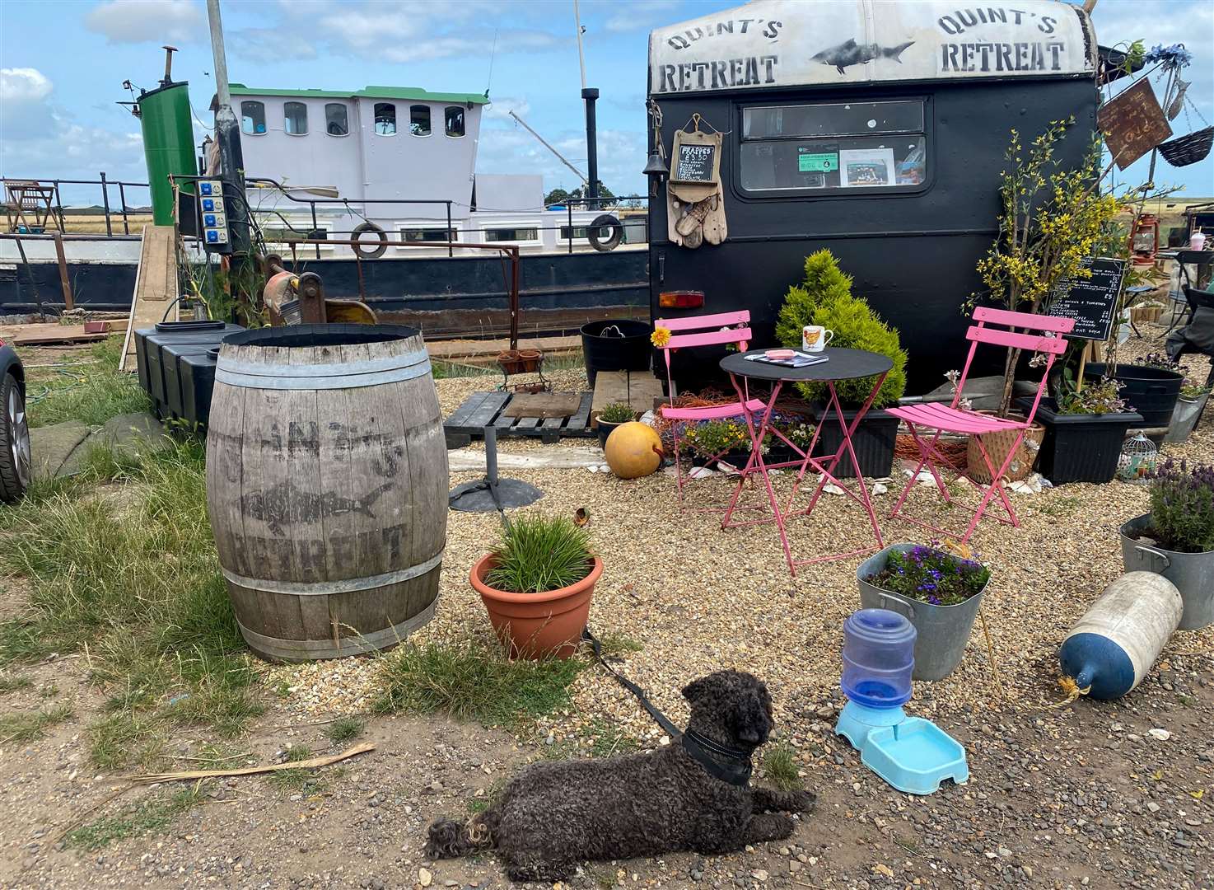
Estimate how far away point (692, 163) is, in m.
5.90
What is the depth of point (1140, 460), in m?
5.28
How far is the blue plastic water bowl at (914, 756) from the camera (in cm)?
262.5
